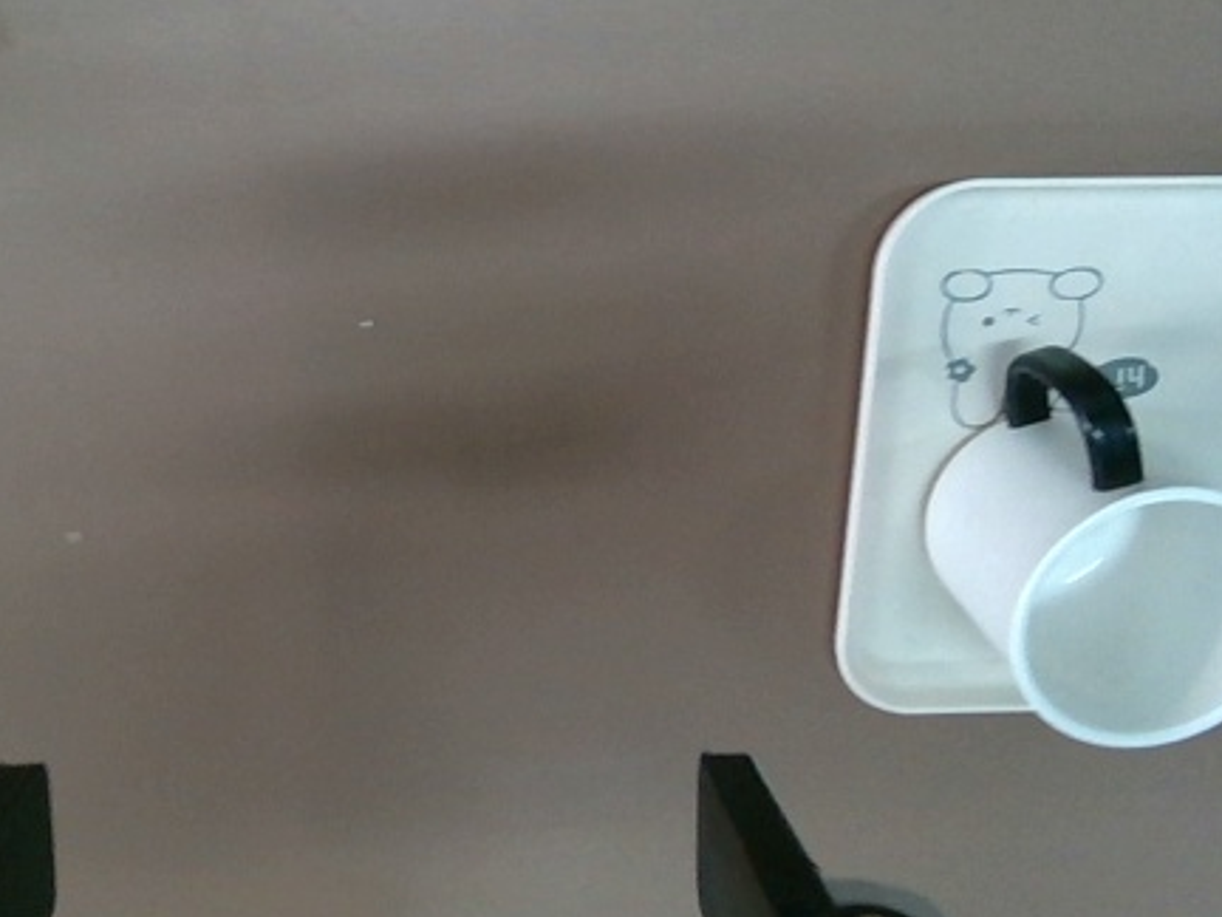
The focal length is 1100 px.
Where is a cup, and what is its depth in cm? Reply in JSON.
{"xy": [1107, 595], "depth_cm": 43.1}
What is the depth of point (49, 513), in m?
0.43
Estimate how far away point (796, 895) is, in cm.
11.4
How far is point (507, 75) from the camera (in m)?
0.38
